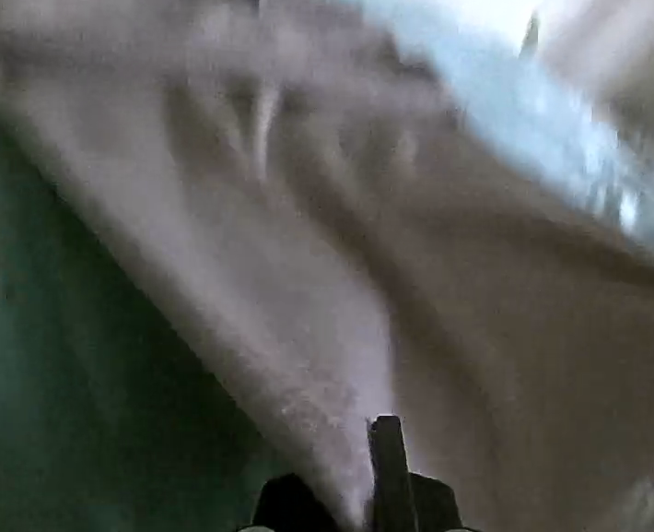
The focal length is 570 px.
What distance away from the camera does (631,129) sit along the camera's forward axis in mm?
1732

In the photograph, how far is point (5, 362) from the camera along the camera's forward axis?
183mm

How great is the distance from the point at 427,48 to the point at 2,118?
1.868 ft

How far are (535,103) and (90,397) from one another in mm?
771

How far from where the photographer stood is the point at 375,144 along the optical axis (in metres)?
0.415

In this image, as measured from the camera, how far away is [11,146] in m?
0.260

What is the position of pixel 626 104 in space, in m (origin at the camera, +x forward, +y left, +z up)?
(1.728, -1.035, 0.570)

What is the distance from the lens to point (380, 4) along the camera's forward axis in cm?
76.0

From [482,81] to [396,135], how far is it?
35.0cm

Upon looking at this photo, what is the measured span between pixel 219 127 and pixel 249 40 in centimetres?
15.8

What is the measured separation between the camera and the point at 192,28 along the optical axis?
0.435m

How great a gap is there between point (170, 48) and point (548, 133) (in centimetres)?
51.5

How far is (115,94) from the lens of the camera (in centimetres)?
33.2

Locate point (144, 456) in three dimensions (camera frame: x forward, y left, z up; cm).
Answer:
(19.8, 6.9, -7.1)

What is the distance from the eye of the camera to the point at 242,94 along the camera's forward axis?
40.5 cm

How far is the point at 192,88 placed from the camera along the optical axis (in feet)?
1.256

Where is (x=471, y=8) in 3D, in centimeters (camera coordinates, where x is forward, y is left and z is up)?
(96.8, -26.5, 48.5)
